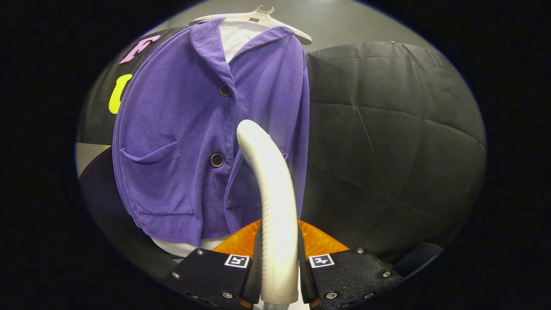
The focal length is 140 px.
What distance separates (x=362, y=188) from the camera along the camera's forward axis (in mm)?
498

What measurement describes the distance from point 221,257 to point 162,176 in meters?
0.192

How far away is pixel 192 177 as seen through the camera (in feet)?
0.606

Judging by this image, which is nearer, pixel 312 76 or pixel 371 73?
pixel 371 73

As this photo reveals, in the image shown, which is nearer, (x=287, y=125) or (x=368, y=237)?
(x=287, y=125)

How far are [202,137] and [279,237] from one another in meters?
0.180

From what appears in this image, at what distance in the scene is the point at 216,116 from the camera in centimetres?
18.4

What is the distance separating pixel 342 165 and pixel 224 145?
527mm

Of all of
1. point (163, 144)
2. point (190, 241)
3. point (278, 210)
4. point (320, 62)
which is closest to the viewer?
point (278, 210)

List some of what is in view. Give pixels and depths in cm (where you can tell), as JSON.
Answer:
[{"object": "grey wall", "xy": [344, 21]}, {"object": "white hanger", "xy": [258, 15]}, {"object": "purple corduroy jacket", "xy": [185, 141], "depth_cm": 17.7}, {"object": "garment steamer", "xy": [271, 194], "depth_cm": 11.8}, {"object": "patch pocket", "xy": [150, 172]}]

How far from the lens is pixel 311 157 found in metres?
0.722

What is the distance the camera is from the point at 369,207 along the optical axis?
1.529 feet

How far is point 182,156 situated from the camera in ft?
0.585

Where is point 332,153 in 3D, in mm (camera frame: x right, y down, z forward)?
(247, -36, 624)

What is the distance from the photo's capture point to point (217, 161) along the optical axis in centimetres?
19.5

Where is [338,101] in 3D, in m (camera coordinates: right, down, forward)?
(0.293, -0.332, 0.595)

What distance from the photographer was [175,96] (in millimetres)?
151

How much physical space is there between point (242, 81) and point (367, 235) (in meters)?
0.746
